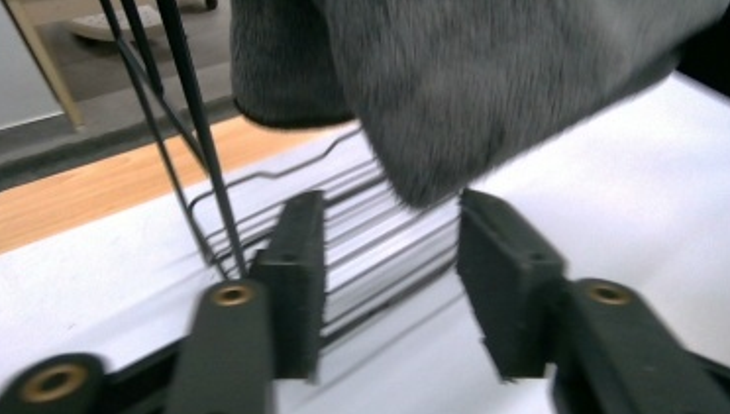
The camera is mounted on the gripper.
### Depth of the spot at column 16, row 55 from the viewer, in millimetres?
About 1055mm from the camera.

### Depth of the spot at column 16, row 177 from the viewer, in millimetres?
About 1150mm from the camera.

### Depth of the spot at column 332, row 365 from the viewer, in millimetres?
About 291mm from the camera.

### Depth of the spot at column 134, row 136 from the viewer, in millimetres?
About 1294mm from the camera.

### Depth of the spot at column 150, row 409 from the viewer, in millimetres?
About 63mm from the camera.

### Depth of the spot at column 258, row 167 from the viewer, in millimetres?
About 408mm from the camera.

